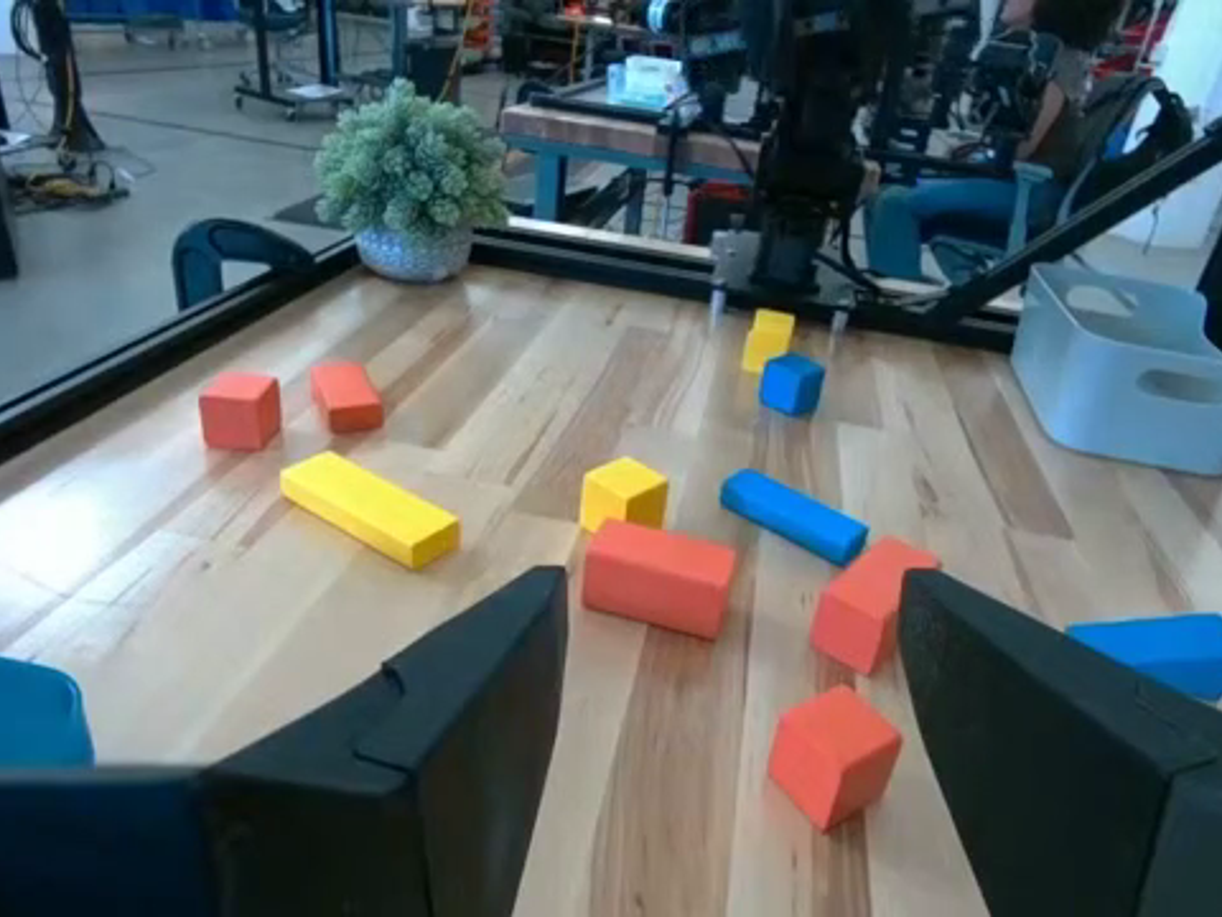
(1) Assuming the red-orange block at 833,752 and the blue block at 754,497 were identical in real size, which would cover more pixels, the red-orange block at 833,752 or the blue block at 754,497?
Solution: the red-orange block
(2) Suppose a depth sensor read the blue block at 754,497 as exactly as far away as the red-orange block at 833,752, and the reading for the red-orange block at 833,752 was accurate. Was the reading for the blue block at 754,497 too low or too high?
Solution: too low
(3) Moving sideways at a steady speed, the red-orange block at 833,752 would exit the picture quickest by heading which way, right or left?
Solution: right
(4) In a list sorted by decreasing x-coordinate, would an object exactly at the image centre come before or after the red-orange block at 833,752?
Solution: after
